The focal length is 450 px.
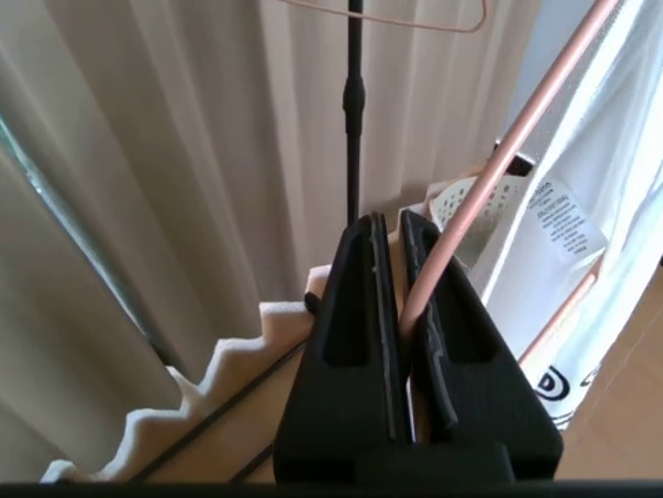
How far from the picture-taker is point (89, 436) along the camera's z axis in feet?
3.515

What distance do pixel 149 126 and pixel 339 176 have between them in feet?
1.703

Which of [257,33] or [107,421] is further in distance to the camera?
[107,421]

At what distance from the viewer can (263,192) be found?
41.38 inches

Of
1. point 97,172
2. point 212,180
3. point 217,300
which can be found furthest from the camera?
point 217,300

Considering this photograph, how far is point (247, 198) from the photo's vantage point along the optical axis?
41.58 inches

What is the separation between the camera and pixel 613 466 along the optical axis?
1.073 metres

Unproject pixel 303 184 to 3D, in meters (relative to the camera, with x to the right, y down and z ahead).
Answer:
(-0.070, -0.158, 1.113)

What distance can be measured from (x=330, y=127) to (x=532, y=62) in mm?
818

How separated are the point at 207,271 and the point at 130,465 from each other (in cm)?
53.0

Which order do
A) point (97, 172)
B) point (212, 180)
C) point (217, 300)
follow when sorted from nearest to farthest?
point (97, 172) < point (212, 180) < point (217, 300)

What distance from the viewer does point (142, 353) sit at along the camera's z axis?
3.356ft

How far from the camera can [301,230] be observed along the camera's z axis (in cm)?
119.1

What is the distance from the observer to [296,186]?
3.504ft

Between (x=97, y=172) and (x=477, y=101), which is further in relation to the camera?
(x=477, y=101)

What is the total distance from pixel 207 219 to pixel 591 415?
1108 millimetres

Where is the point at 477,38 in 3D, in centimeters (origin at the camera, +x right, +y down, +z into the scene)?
(38.9, -56.4, 117.4)

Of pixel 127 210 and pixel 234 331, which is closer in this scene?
pixel 127 210

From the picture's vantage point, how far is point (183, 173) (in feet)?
2.810

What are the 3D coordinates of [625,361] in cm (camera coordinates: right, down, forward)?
(86.1, 33.1, 125.7)

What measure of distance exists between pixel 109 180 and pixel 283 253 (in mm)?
525

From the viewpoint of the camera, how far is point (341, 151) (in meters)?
1.111

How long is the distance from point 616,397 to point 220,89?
1.271 m
